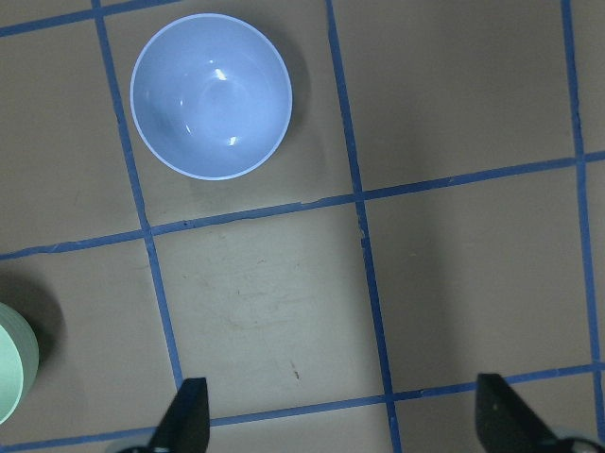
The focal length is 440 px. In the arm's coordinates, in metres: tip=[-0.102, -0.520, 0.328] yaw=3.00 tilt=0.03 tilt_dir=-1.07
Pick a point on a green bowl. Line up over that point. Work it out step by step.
Green bowl: at (20, 356)
Going straight down, the gripper lands at: (324, 253)
Offset right in the image ≈ -0.313 m
Offset up in the image ≈ -0.091 m
Image right, in the arm's axes = (cos(yaw), sin(yaw)) = (cos(3.00), sin(3.00)) = (-0.990, 0.141)
Image up, in the arm's axes = (-sin(yaw), cos(yaw)) = (-0.141, -0.990)
Move = offset right * image right + offset up * image up = -0.313 * (-0.990, 0.141) + (-0.091) * (-0.141, -0.990) = (0.323, 0.046) m
New position = tip + move = (-0.102, -0.520) + (0.323, 0.046) = (0.221, -0.474) m
Distance to move = sqrt(0.323^2 + 0.046^2) = 0.326 m
Lined up before moving (within 0.02 m)? 0.326 >= 0.02, so no
